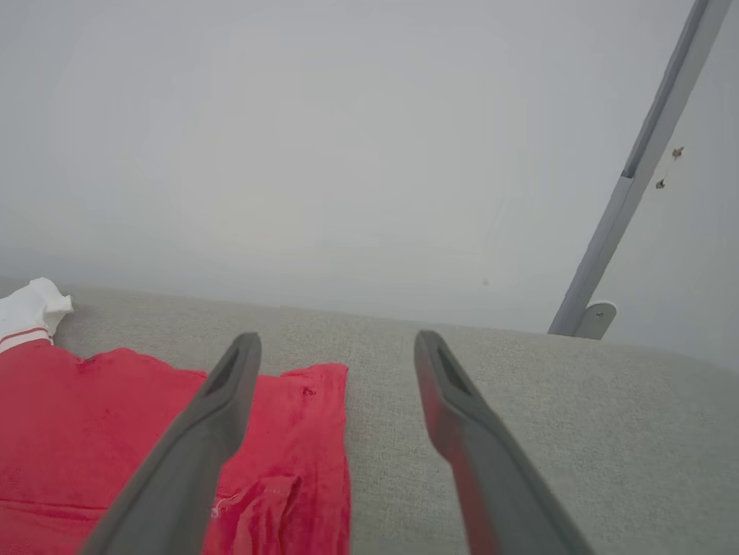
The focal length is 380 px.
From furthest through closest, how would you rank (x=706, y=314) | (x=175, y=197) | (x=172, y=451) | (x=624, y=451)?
(x=706, y=314), (x=175, y=197), (x=624, y=451), (x=172, y=451)

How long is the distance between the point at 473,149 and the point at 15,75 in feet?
1.784

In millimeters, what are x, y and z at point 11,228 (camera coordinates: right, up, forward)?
(-550, 76, 511)

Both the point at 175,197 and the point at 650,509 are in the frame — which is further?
the point at 175,197

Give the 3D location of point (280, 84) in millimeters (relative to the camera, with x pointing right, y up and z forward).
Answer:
(-96, 209, 398)

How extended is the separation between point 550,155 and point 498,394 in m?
0.279

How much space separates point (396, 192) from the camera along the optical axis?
18.36 inches

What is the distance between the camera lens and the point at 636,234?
558 millimetres

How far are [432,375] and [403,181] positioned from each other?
0.395 m

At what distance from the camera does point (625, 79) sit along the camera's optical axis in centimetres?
39.3

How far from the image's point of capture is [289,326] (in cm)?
35.4

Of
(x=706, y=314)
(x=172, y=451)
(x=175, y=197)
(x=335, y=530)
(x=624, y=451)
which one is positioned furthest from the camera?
(x=706, y=314)

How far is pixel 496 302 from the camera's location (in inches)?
21.71

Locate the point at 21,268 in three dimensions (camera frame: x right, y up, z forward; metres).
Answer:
(-0.567, 0.014, 0.546)

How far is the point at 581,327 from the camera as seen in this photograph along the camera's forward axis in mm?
643

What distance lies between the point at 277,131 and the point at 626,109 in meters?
0.371

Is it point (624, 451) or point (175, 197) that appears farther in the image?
point (175, 197)

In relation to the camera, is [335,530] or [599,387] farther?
[599,387]

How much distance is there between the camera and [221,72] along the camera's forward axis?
0.390m

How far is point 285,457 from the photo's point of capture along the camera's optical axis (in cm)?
23.7

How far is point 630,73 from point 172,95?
482 millimetres

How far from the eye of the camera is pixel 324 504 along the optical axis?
215 millimetres

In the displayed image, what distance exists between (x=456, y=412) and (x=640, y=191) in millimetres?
570
